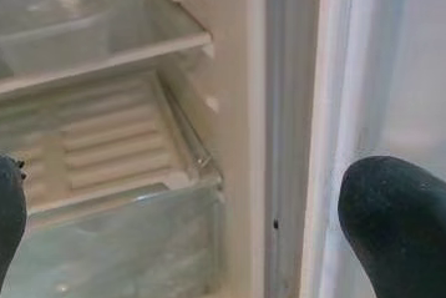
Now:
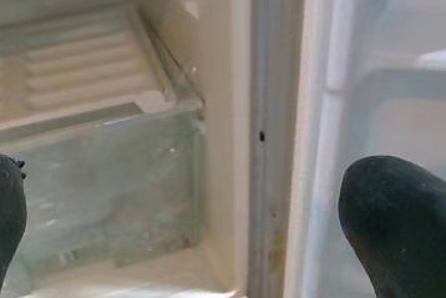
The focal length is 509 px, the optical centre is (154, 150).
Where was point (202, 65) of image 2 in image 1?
[221, 149]
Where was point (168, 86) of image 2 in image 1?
[191, 163]
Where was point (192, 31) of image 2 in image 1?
[212, 119]
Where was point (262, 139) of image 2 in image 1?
[276, 226]
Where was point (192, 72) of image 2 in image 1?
[212, 152]
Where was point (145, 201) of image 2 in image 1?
[170, 257]
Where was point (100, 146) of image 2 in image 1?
[131, 217]
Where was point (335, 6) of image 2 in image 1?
[337, 169]
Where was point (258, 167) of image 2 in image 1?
[273, 245]
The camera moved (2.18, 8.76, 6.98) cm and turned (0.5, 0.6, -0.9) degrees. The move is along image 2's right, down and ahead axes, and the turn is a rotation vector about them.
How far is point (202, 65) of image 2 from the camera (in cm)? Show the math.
Match in image 1: (221, 149)
Lens distortion: small
Without the rotation = (221, 149) rotated by (-0.5, -0.6, 0.9) degrees = (216, 154)
Parallax in y = 154 - 65 = 89 px
Pixels from centre = 154 - 150 = 4 px
Depth = (focal length × move down - pixels from centre × move ahead) / parallax = (509 × 8.76 - 4 × 6.98) / 89 = (4458.84 - 27.92) / 89 = 4430.92 / 89 = 49.8 cm
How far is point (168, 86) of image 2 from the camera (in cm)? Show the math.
Match in image 1: (191, 163)
Lens distortion: small
Without the rotation = (191, 163) rotated by (-0.5, -0.6, 0.9) degrees = (185, 168)
Parallax in y = 168 - 86 = 82 px
Pixels from centre = 168 - 150 = 18 px
Depth = (focal length × move down - pixels from centre × move ahead) / parallax = (509 × 8.76 - 18 × 6.98) / 82 = (4458.84 - 125.64) / 82 = 4333.2 / 82 = 52.8 cm
